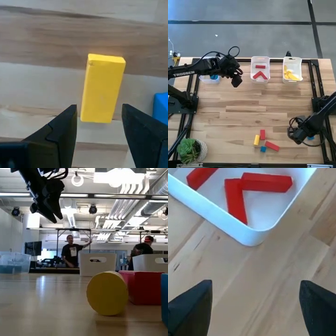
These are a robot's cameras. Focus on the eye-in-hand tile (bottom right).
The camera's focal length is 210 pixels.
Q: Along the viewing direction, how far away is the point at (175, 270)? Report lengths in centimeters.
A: Around 29.6 centimeters.
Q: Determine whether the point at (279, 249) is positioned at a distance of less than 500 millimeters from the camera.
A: Yes
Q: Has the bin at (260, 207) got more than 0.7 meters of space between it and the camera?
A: No
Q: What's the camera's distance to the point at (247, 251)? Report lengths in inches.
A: It's 12.4 inches away.
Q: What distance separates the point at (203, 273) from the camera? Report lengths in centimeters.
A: I'd say 29.9 centimeters.
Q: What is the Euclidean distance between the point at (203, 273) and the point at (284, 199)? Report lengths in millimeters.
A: It's about 169 millimeters.
